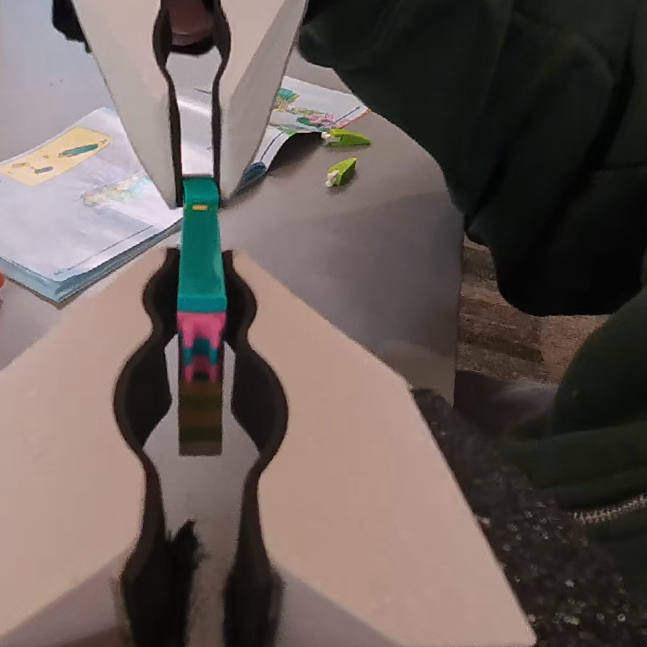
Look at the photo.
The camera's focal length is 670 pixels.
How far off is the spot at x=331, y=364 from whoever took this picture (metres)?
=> 0.102 metres
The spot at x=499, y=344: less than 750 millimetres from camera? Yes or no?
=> no
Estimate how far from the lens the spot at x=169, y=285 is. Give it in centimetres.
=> 12.2 centimetres
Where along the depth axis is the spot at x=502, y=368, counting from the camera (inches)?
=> 58.3 inches
